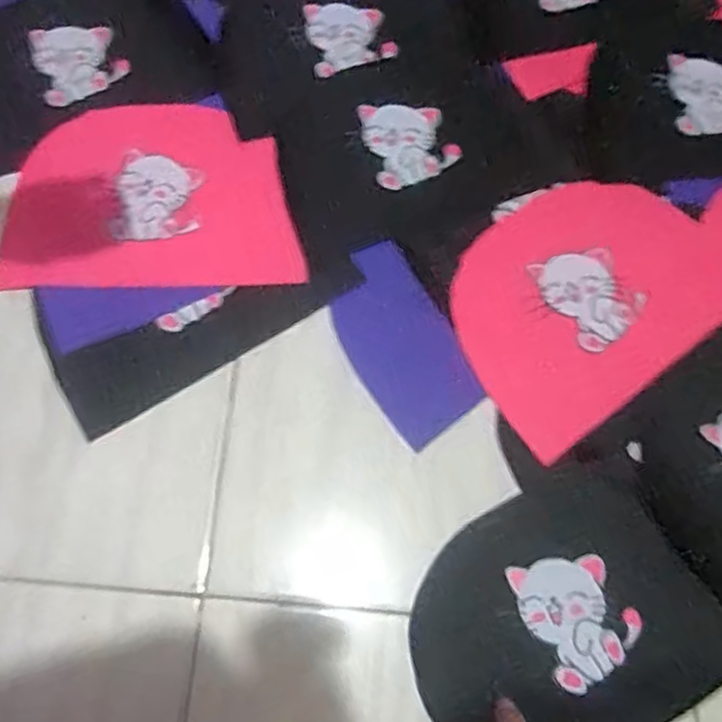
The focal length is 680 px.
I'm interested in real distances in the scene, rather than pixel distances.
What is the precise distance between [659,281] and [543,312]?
12.0 cm

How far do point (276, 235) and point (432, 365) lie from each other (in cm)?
19.9

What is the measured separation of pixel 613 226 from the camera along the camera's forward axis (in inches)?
27.02

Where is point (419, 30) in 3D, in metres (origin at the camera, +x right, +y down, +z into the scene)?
(0.064, -0.366, 0.768)

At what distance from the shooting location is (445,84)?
29.23 inches

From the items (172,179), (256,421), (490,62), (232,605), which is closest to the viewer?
(232,605)

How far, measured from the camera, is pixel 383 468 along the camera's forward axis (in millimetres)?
597

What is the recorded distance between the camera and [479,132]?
72.1 centimetres

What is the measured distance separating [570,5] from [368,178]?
331mm

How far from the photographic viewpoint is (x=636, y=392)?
631mm

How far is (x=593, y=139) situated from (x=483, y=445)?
14.10 inches

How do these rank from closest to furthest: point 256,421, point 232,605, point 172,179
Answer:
point 232,605 → point 256,421 → point 172,179

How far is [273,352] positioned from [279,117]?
0.259 meters

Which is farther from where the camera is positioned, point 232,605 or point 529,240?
point 529,240

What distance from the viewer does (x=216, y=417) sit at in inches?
23.63

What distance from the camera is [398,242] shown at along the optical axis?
666 millimetres

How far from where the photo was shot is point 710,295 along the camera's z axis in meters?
0.671

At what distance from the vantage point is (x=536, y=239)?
0.678 m

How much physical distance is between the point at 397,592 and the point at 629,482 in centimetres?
22.6

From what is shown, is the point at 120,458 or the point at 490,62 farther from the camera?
the point at 490,62

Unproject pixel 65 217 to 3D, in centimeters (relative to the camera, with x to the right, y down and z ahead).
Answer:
(-28.5, -13.8, 65.1)

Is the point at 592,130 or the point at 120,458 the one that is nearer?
the point at 120,458

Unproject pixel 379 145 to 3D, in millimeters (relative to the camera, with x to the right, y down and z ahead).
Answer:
(18, -221, 707)
